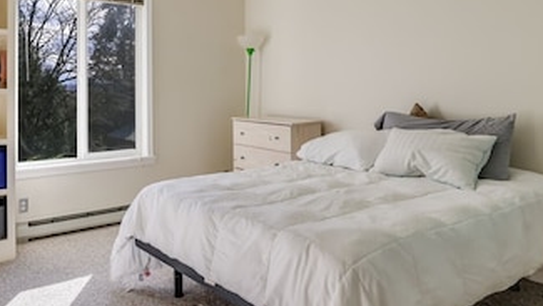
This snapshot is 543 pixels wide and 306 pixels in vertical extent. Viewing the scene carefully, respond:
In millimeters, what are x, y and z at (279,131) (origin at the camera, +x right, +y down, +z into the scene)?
(42, -194, 4017)

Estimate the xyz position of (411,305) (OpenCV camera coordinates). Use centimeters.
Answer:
(48, 53, 189)

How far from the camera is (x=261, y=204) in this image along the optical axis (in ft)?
7.71

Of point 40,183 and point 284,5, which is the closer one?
point 40,183

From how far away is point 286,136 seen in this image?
3962 mm

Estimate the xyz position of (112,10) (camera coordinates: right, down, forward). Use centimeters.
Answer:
(-141, -126, 389)

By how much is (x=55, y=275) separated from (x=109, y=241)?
694 mm

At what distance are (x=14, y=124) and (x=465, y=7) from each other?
3.17 m

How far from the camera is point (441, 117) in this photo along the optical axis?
11.6ft

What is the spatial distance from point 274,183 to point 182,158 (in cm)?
187

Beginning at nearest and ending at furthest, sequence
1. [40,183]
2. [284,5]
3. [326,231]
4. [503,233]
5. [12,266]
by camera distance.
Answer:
1. [326,231]
2. [503,233]
3. [12,266]
4. [40,183]
5. [284,5]

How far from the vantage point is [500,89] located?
129 inches

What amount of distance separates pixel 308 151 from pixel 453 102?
40.4 inches

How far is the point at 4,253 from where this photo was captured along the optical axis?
3.05 m

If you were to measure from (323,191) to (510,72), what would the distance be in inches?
59.0

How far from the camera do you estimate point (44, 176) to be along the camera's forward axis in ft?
11.6

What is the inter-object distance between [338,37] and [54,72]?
240 cm

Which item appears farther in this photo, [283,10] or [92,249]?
[283,10]

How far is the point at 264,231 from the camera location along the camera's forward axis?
2.03 meters

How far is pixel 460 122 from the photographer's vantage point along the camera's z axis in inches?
129

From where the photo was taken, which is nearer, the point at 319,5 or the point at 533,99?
the point at 533,99

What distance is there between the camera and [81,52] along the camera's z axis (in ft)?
12.2

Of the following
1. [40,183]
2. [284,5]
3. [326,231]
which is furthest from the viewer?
[284,5]
